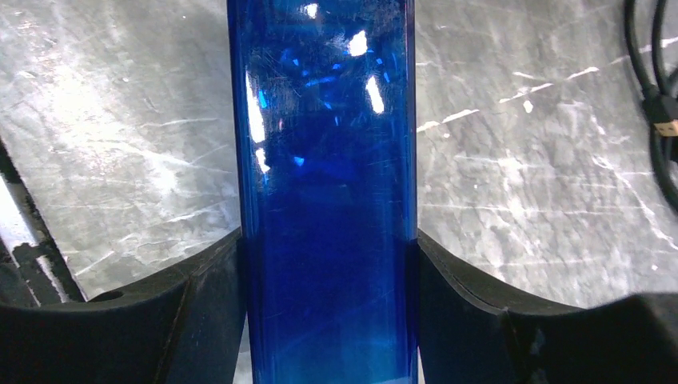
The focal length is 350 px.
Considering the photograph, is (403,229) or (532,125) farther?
(532,125)

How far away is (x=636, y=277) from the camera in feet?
0.857

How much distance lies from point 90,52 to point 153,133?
0.039m

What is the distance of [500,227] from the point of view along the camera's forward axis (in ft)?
0.707

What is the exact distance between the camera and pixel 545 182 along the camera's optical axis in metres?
0.223

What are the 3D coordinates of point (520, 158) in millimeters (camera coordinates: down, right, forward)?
(-20, 109, 214)

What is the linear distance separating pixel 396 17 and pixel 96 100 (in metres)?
0.126

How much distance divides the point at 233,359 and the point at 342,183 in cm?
7.0

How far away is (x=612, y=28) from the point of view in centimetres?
22.6

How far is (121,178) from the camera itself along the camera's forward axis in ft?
0.490

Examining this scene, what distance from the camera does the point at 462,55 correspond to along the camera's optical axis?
19.4 cm

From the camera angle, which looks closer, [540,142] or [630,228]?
[540,142]

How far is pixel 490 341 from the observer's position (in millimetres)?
62

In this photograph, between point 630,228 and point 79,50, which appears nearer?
point 79,50

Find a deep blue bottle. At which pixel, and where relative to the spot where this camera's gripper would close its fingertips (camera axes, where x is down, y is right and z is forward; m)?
(324, 144), offset (-0.033, -0.001, -0.038)

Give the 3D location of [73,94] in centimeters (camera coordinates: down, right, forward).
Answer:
(-3.9, -11.1, 14.1)

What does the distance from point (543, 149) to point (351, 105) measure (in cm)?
16.5

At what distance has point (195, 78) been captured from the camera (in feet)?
0.504
